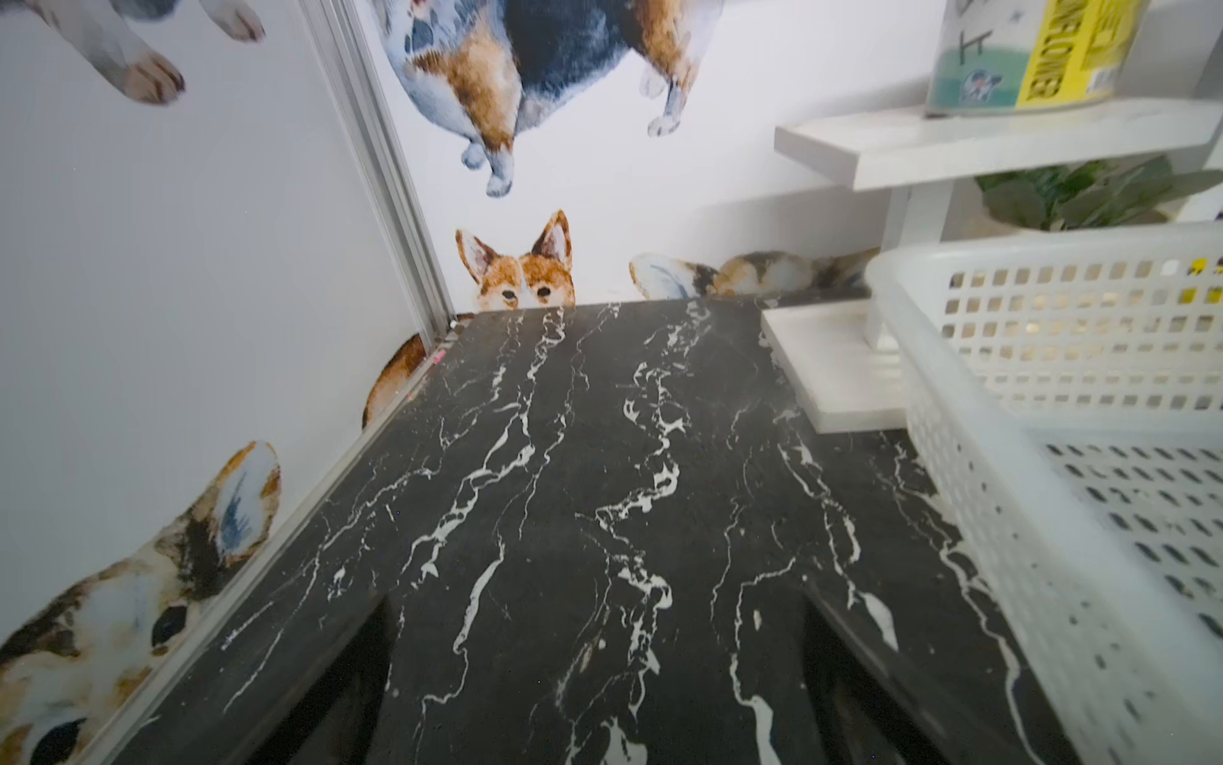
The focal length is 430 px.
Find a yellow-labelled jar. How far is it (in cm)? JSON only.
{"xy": [1033, 53], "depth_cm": 21.4}
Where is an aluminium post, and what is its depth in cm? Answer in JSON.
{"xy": [377, 166], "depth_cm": 45.9}
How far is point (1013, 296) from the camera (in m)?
0.233
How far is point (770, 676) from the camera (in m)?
0.181
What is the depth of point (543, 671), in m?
0.195
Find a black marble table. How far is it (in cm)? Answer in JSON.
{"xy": [562, 431], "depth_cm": 33.1}
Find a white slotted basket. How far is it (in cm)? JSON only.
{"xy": [1072, 344], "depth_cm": 23.0}
